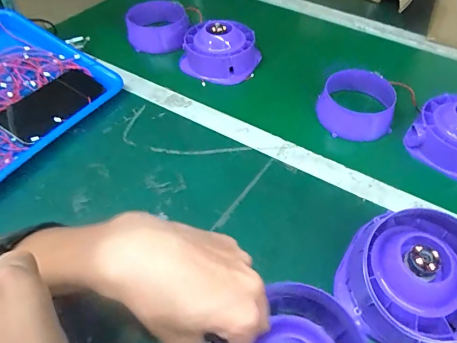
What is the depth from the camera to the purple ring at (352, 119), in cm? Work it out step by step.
Edges: (315, 104), (396, 104)
Real size parallel to the image plane ≈ 13.3 cm
Size in pixels = 396 - 315 = 81 px
Focal length ≈ 340 px
Distance = focal length * real size / size in pixels = 340 * 13.3 / 81 = 55.8 cm
